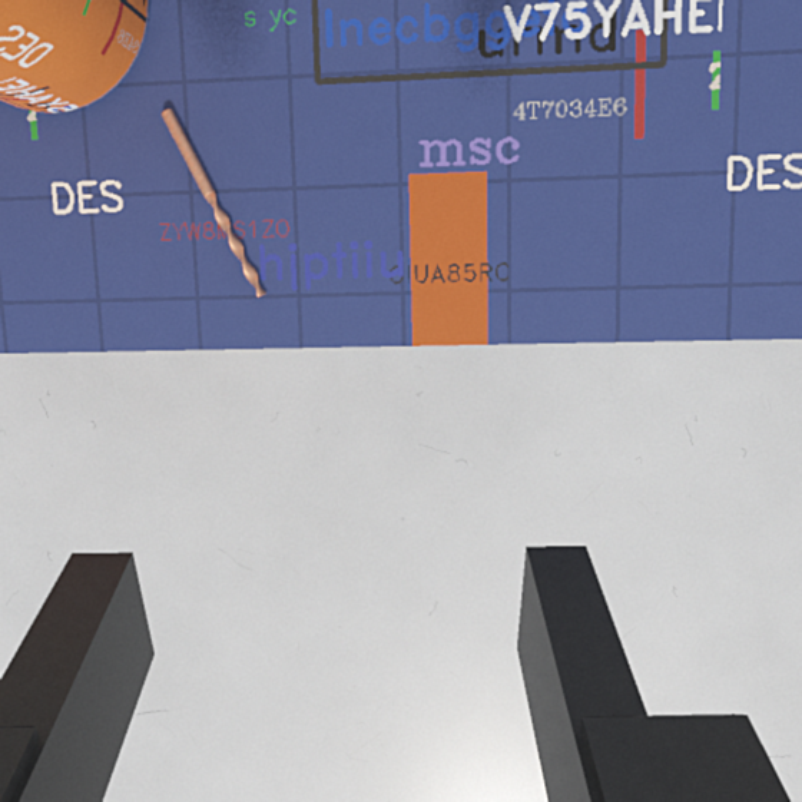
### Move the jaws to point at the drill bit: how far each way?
1.9 inches left / 1.3 inches up

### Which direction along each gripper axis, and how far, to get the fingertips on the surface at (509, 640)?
2.0 inches right / 4.2 inches down / 3.7 inches forward

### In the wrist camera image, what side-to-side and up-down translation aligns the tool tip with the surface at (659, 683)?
3.9 inches right / 4.6 inches down

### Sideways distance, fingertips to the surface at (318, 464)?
0.6 inches left

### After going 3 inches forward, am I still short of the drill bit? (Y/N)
Y

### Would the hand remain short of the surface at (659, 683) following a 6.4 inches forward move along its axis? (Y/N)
N

